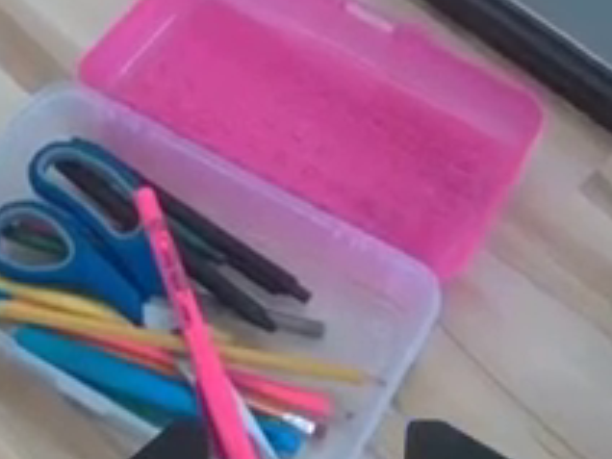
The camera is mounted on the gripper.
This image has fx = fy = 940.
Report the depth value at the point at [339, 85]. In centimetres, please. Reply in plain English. In camera coordinates, the point at [339, 85] has a depth of 52.7 centimetres.
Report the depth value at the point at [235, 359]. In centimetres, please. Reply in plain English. In camera coordinates, the point at [235, 359] has a depth of 41.4 centimetres.
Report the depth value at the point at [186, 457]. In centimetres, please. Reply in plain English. In camera coordinates, the point at [186, 457] has a depth of 9.2 centimetres.
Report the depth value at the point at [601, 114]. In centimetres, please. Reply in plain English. In camera coordinates, the point at [601, 114] has a depth of 54.7 centimetres.
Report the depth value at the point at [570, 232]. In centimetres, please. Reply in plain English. In camera coordinates, the point at [570, 232] has a depth of 50.3 centimetres.
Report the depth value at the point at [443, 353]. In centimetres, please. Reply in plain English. In camera coordinates, the point at [443, 353] has a depth of 44.9 centimetres.
